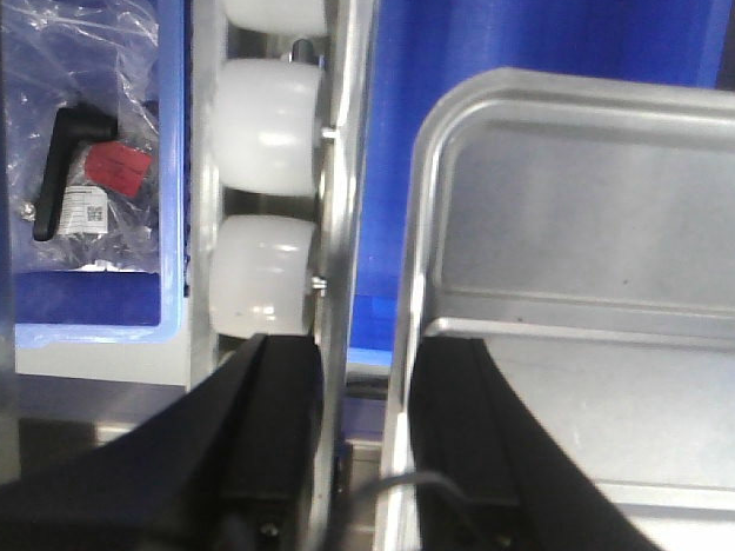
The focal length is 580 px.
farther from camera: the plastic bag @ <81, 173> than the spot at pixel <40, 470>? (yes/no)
yes
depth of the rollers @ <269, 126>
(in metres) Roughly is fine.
Estimated at 0.13 metres.
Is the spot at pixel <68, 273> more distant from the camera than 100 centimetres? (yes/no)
no
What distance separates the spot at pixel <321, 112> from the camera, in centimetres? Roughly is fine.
I'd estimate 13 centimetres.
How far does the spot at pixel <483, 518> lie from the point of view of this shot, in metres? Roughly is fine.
Looks like 0.07 metres.
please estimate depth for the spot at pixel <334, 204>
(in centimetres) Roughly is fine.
About 14 centimetres.
